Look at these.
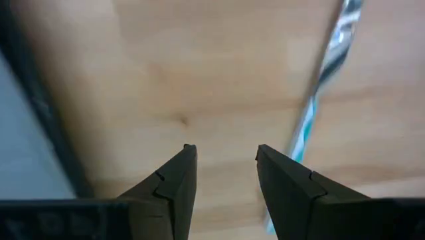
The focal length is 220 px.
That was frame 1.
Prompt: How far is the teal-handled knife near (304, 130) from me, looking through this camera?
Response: 17.6 centimeters

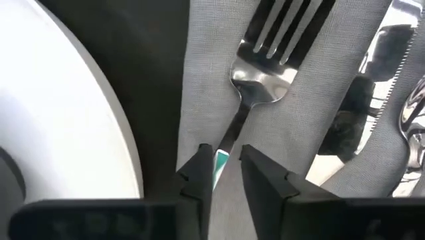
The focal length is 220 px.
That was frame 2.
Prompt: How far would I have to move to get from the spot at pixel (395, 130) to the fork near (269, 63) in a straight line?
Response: 6.3 centimeters

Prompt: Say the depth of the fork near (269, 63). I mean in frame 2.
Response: 9.6 centimeters

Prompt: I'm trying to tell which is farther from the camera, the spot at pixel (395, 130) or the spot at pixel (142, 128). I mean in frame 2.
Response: the spot at pixel (142, 128)

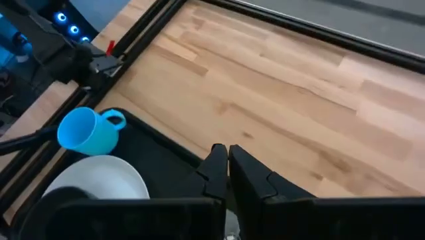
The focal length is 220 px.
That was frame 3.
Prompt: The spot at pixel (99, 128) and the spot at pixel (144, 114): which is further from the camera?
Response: the spot at pixel (144, 114)

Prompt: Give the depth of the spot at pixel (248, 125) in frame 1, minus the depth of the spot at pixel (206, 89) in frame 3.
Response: -32.6 centimeters

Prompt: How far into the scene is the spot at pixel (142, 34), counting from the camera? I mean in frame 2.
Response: 10.8 centimeters

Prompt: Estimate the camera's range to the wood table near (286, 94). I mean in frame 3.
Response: 45.6 centimeters

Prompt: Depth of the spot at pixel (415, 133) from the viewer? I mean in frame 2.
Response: 9.3 centimeters

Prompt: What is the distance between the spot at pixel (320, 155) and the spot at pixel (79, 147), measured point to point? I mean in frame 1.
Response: 20.4 centimeters

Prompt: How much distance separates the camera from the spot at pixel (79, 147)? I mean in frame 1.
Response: 18.0 centimeters

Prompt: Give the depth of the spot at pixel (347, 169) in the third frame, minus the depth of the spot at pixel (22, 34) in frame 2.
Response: 26.5 centimeters

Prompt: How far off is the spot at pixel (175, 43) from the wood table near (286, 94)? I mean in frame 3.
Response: 31.9 centimeters

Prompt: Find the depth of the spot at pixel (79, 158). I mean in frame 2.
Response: 13.5 centimeters

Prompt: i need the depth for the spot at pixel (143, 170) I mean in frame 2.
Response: 13.0 centimeters

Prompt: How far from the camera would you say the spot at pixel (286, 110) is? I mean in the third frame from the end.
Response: 17.1 centimeters

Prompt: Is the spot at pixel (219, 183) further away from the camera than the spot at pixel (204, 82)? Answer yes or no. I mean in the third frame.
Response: no

